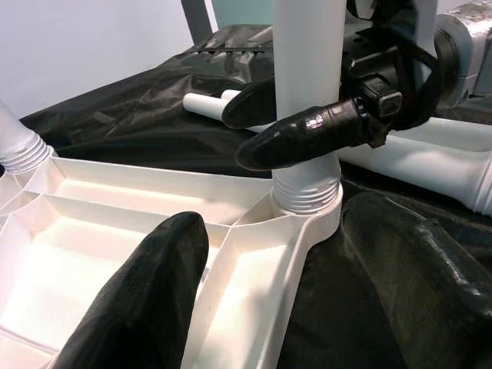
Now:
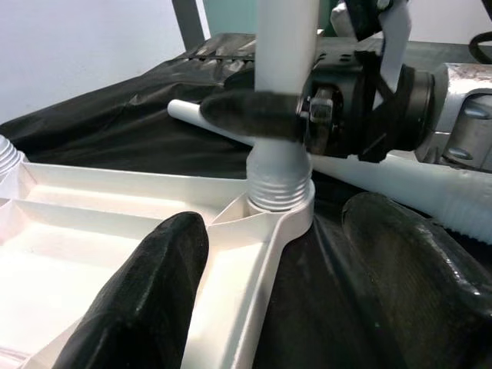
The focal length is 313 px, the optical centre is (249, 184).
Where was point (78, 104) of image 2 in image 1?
[93, 100]
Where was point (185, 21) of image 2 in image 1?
[192, 13]
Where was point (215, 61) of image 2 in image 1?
[225, 54]
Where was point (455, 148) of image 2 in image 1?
moved
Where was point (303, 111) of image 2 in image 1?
moved
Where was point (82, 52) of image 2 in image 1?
[93, 47]
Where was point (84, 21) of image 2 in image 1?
[93, 15]
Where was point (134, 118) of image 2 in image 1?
[149, 112]
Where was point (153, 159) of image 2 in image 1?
[170, 152]
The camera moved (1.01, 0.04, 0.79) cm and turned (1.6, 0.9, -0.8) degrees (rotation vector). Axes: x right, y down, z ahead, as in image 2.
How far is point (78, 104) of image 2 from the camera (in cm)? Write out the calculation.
Match in image 1: (93, 100)
Lens distortion: small
Without the rotation = (93, 100) rotated by (-1.6, -0.9, 0.8) degrees = (89, 106)
Shift in x = 89 - 78 = 11 px
Pixels from centre = 89 - 249 = -160 px
Depth = (focal length × move right - pixels from centre × move ahead) / shift = (313 × 1.01 - (-160) × 0.79) / 11 = (316.13 - (-126.4)) / 11 = 442.53 / 11 = 40.2 cm
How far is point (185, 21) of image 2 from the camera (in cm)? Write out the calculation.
Match in image 1: (192, 13)
Lens distortion: small
Without the rotation = (192, 13) rotated by (-1.6, -0.9, 0.8) degrees = (190, 23)
Shift in x = 190 - 185 = 5 px, too small to triangulate
Estimated depth ≈ 70.1 cm
